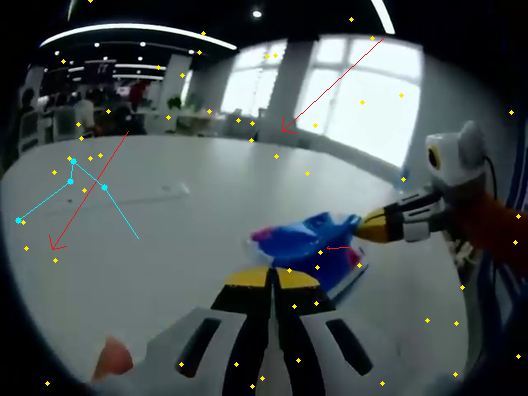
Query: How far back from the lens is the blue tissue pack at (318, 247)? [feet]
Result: Roughly 0.5ft
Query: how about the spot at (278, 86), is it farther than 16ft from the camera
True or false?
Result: False
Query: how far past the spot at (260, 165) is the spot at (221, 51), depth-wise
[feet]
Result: Roughly 10.1ft
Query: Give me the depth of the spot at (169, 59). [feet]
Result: Roughly 11.0ft
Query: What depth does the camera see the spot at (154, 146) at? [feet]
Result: Roughly 1.6ft
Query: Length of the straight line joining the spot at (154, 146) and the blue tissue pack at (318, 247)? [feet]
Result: Roughly 2.0ft
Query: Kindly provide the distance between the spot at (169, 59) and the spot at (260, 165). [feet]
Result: Roughly 18.5ft
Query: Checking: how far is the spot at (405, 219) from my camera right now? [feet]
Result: Roughly 0.5ft
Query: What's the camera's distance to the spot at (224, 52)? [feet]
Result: Roughly 12.0ft
